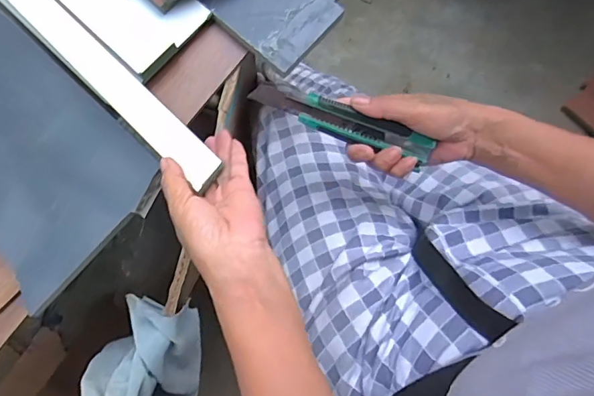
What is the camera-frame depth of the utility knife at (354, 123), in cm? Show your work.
Opposite edges: (253, 89), (431, 154)
Real span across the view ≈ 17.5 cm
Span in pixels = √((431 − 253)² + (154 − 89)²) = 189 px
Focal length ≈ 460 px
Distance = focal length × real span ÷ span in pixels = 460 × 17.5 ÷ 189 = 42.6 cm
